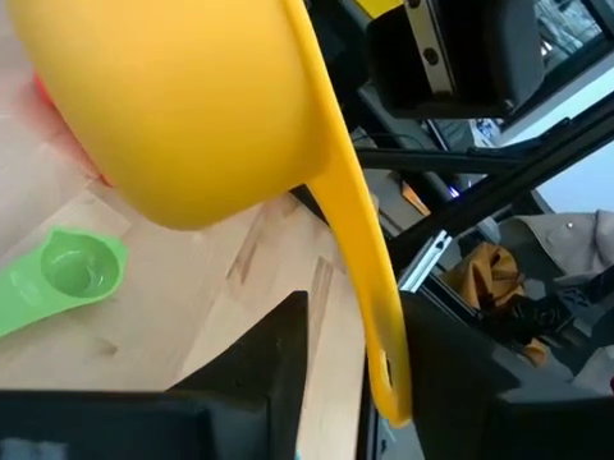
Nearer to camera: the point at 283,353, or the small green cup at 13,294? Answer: the point at 283,353
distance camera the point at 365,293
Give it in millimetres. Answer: 101 millimetres
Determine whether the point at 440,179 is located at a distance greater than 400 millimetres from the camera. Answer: yes
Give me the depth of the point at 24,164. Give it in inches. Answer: 12.3 inches
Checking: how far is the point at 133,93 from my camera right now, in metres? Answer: 0.074 metres
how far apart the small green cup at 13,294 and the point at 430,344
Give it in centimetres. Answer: 25.3 centimetres
